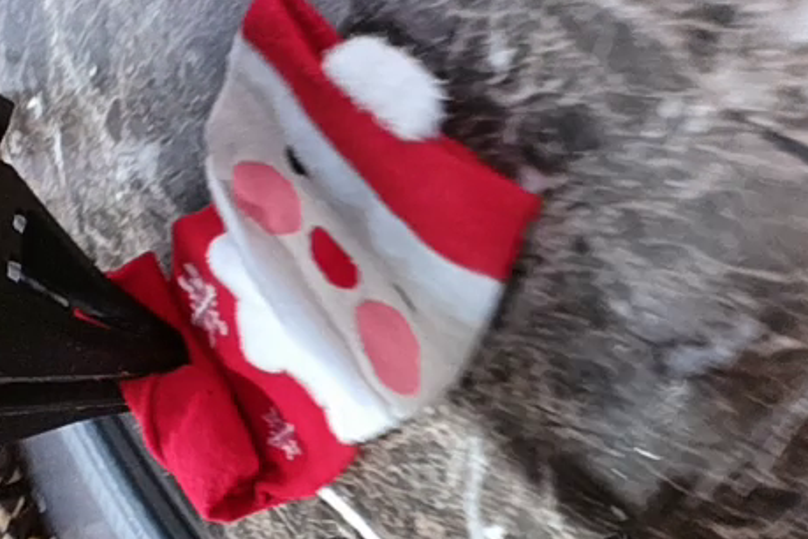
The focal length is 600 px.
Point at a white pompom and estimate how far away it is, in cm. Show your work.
Pixel: (388, 81)
Endpoints: (368, 111), (411, 57)
Span in pixels = sqrt((411 - 368)**2 + (111 - 57)**2) = 69 px
True span ~ 1.2 cm
Distance from the camera = focal length * true span / span in pixels = 600 * 1.2 / 69 = 10.4 cm
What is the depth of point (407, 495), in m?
0.132
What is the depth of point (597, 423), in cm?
9.8
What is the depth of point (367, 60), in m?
0.101
